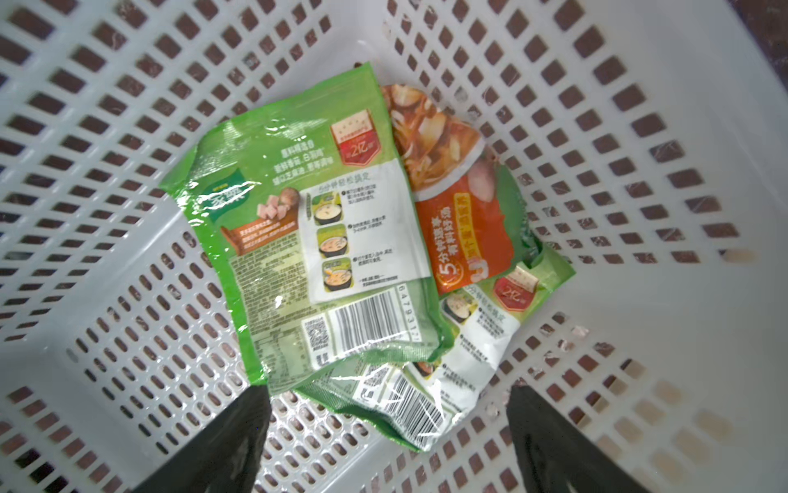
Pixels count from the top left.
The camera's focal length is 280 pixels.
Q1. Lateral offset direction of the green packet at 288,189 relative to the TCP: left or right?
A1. left

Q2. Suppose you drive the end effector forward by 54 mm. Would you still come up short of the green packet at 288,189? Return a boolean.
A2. true

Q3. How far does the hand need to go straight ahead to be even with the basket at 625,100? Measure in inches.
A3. 1.5 in

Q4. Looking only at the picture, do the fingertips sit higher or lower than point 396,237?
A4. lower

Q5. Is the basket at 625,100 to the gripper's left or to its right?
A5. right

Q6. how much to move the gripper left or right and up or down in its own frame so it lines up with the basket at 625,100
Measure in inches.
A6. right: 3.0 in, then up: 3.4 in

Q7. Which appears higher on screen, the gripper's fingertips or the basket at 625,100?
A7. the basket at 625,100

